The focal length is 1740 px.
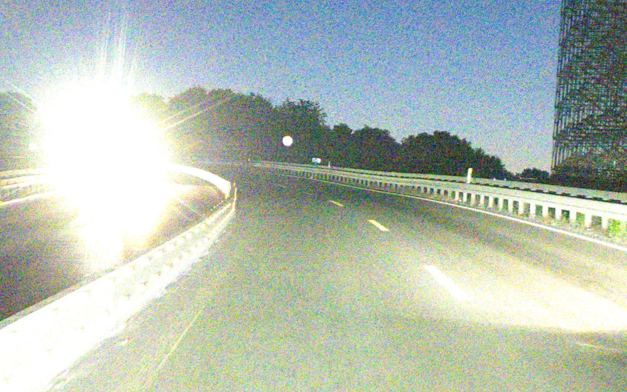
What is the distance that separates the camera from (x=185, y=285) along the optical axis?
794 inches

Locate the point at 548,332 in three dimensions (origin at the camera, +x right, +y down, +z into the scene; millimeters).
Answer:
(2072, 1193, 15333)

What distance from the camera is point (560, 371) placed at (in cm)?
1254

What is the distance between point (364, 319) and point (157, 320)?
1.93 meters

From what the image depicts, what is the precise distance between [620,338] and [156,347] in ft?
13.2

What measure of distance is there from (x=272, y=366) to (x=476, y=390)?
1731 millimetres

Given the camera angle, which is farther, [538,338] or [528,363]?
[538,338]

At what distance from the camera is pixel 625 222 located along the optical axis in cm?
3369

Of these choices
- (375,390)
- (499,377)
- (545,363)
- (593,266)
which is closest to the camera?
(375,390)

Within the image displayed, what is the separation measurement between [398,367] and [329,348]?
136 cm

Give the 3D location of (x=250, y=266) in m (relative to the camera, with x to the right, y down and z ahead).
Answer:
(-0.85, 0.96, 23.76)

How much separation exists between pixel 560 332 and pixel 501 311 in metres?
1.89

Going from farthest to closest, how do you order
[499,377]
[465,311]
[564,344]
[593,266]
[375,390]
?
[593,266]
[465,311]
[564,344]
[499,377]
[375,390]

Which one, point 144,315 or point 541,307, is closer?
point 144,315

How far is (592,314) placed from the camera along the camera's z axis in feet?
56.5

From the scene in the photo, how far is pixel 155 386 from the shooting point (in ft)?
37.9

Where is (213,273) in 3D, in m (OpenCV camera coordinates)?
(-1.27, 0.98, 22.24)

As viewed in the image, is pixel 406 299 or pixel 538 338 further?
pixel 406 299

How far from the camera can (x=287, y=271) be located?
893 inches

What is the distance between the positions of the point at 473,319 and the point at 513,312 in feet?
3.06

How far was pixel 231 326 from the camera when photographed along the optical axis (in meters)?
15.5

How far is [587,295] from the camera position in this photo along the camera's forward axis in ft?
64.0

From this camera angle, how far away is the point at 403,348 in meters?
13.7
